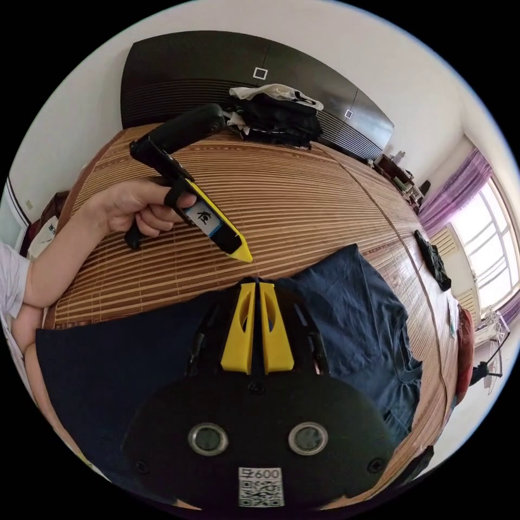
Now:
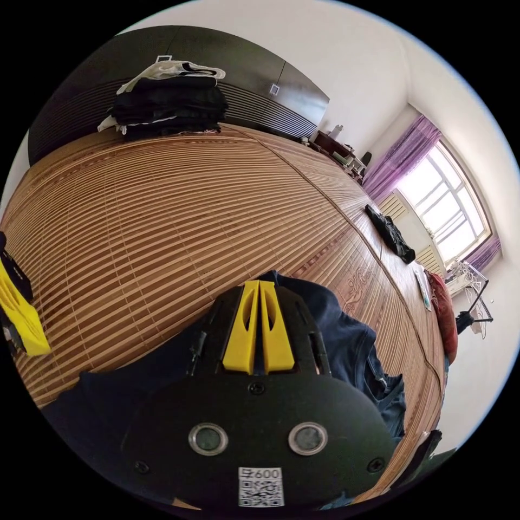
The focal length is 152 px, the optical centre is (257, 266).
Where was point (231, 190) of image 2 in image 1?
[329, 197]
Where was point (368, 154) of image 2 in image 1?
[427, 183]
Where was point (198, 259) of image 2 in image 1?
[318, 228]
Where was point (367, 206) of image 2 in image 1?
[416, 231]
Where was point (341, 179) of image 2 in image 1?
[399, 204]
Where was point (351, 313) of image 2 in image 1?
[392, 290]
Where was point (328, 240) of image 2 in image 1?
[383, 243]
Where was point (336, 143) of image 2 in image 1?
[397, 168]
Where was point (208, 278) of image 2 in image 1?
[324, 238]
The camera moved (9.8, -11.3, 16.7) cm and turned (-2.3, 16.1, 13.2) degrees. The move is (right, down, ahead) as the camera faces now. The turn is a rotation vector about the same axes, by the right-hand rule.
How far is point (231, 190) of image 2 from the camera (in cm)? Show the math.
Match in image 1: (329, 197)
Lens distortion: too large to triangulate
Estimated depth: about 27.9 cm
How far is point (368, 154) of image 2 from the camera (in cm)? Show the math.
Match in image 1: (427, 183)
Lens distortion: too large to triangulate
Estimated depth: about 241.1 cm
